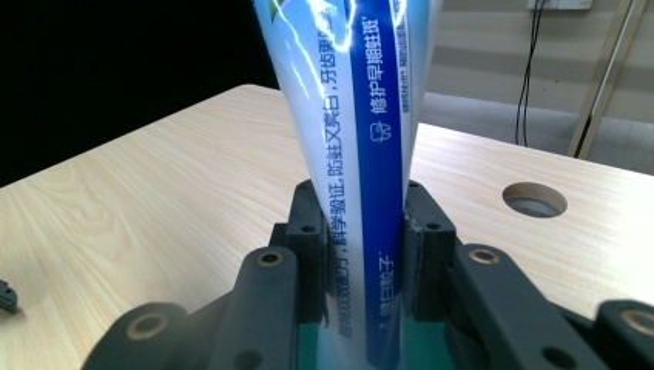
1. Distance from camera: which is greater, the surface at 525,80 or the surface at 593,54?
The surface at 525,80, I'd say.
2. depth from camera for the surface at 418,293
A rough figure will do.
The camera is 3 inches from the surface at 418,293.
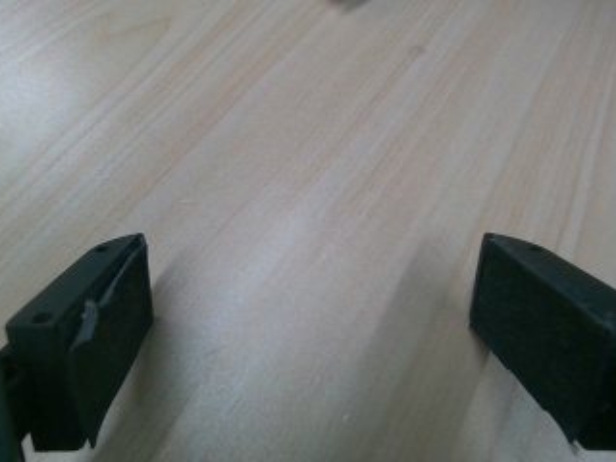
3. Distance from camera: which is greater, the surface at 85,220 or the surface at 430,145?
The surface at 430,145, I'd say.
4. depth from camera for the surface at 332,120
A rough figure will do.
The camera is 5 inches from the surface at 332,120.
